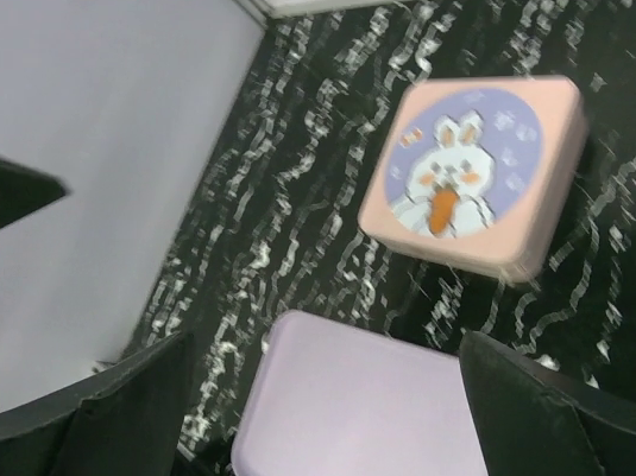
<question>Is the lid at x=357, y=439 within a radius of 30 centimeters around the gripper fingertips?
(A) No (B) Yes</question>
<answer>(A) No</answer>
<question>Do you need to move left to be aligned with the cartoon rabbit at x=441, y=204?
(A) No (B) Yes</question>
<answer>(A) No</answer>
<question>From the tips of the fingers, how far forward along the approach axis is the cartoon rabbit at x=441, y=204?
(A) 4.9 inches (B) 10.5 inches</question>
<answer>(B) 10.5 inches</answer>
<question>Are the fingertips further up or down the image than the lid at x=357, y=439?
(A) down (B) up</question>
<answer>(B) up</answer>
